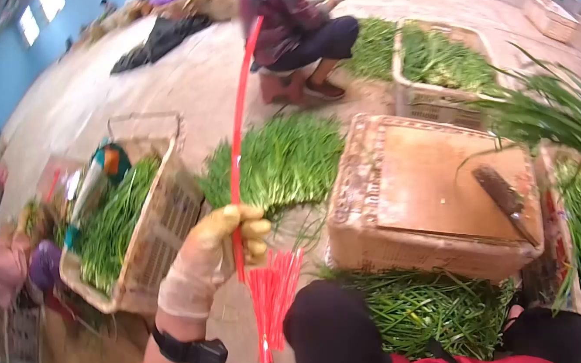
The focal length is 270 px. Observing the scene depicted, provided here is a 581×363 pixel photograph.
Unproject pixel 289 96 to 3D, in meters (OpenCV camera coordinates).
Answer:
(-0.017, -0.452, 1.383)

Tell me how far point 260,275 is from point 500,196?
0.825m

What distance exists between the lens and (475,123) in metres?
0.947

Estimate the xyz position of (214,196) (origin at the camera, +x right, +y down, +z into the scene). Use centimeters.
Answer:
(-34.3, 6.6, 117.7)

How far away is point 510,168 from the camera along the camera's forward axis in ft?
1.916

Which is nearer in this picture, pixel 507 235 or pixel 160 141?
pixel 507 235

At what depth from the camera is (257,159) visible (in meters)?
1.192

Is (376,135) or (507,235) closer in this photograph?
(507,235)

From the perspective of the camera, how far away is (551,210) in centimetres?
54.2

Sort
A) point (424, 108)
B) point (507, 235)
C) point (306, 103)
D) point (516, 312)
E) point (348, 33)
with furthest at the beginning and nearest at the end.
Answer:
point (306, 103)
point (348, 33)
point (424, 108)
point (516, 312)
point (507, 235)

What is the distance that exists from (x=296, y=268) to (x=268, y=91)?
0.906 metres

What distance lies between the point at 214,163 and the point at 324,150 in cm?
49.8

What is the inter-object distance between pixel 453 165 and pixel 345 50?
2.759 ft

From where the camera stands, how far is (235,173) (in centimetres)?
32.2

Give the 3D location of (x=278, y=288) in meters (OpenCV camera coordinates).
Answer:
(-0.055, 0.381, 0.914)

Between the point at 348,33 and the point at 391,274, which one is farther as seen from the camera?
the point at 348,33

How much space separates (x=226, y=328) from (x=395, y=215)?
29.57 inches

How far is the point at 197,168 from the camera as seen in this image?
1.304 meters

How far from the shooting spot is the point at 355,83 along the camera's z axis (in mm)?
1426

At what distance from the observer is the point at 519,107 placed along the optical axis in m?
0.318

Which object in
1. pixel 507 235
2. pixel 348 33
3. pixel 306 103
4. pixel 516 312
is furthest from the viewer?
pixel 306 103

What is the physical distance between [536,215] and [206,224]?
77.2cm

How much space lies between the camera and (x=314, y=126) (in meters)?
1.283
